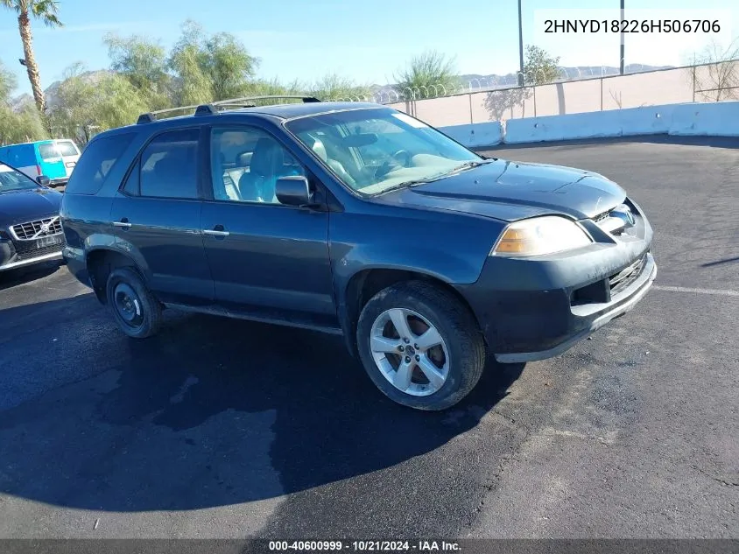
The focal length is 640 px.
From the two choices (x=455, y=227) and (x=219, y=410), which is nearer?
(x=455, y=227)

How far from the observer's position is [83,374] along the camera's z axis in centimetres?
512

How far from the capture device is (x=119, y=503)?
3.33 metres

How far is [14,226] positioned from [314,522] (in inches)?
274

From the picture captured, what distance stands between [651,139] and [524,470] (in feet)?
50.6

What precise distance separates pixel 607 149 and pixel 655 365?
12679 mm

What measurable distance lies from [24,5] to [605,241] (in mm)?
33465

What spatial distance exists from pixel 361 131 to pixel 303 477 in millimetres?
2482

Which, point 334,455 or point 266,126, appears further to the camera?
point 266,126

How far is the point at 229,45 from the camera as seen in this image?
1488 inches

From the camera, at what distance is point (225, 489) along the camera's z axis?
132 inches

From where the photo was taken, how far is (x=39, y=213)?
856cm

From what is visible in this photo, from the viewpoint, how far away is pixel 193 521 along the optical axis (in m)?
3.11

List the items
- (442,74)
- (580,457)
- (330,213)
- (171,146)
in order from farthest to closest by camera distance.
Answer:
(442,74), (171,146), (330,213), (580,457)

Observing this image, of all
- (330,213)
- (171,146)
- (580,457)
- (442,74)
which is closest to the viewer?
(580,457)

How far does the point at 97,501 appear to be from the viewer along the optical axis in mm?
3384

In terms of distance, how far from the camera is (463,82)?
46067mm

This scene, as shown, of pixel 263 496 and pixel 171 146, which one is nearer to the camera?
pixel 263 496

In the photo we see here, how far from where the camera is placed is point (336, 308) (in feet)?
13.4

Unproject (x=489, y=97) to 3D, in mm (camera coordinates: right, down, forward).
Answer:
(5512, -8280, 29379)

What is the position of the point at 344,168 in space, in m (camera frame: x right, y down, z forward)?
(-0.16, -0.71, 4.16)

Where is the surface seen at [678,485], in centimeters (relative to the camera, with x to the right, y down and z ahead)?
(142, 96, 292)

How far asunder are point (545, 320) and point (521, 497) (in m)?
0.90
